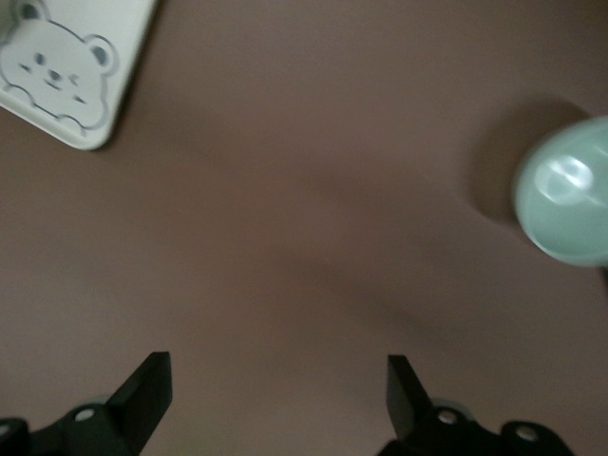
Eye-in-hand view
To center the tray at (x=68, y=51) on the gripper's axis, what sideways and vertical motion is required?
left by 21.7 cm, up by 20.9 cm

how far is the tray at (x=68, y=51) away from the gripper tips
37.1 cm

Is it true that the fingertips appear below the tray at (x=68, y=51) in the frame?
yes

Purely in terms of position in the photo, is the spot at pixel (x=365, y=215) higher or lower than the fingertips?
higher

